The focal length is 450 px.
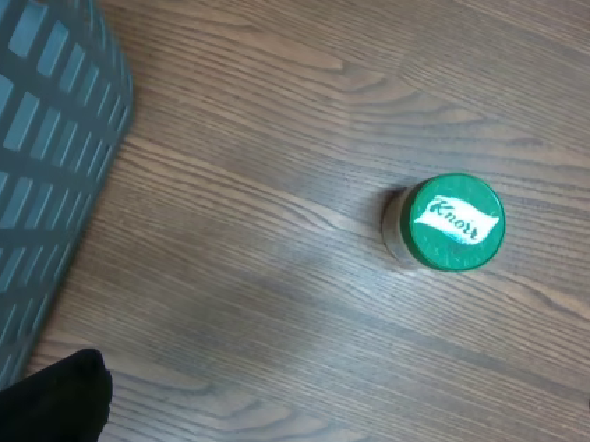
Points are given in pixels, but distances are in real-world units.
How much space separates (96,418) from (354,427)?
30.6 centimetres

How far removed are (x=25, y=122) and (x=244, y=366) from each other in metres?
0.236

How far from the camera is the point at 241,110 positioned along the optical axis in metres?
0.377

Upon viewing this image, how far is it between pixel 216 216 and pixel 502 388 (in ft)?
0.905

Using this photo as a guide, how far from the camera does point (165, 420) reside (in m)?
0.361

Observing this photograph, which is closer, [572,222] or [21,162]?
[21,162]

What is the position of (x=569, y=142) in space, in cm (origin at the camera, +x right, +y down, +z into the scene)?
(24.3, -6.9, 38.0)

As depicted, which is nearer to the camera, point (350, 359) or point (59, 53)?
point (59, 53)

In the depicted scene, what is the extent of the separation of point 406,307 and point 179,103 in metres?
0.250

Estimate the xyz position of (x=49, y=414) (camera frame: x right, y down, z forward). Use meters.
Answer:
(-0.042, 0.033, 0.080)

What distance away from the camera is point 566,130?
381 millimetres

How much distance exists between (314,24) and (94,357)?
35.4cm

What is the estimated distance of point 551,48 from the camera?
1.265 ft

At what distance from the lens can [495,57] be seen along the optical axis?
384mm

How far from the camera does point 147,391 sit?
36.2cm

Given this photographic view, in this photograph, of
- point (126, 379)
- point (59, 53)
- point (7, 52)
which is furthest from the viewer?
point (126, 379)

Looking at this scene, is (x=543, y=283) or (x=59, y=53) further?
(x=543, y=283)

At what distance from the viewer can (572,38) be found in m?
0.386

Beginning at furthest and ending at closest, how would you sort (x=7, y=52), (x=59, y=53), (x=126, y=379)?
(x=126, y=379) → (x=59, y=53) → (x=7, y=52)

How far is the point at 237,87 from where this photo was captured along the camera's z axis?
0.378 meters

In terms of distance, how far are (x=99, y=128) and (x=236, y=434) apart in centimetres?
24.8

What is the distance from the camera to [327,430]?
0.362 m

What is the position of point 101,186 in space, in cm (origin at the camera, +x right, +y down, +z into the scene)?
(-14.0, -2.5, 33.9)
